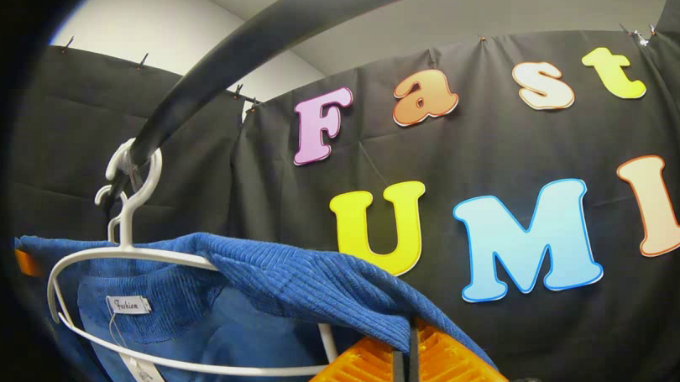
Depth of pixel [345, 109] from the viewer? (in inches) 39.0in.
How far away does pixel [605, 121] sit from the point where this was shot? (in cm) 44.6cm.
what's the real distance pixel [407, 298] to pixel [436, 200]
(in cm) 63.3cm.
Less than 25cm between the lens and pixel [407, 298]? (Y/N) Y.
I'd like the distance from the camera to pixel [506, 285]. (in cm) 51.9cm.
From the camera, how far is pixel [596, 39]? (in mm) 475mm.
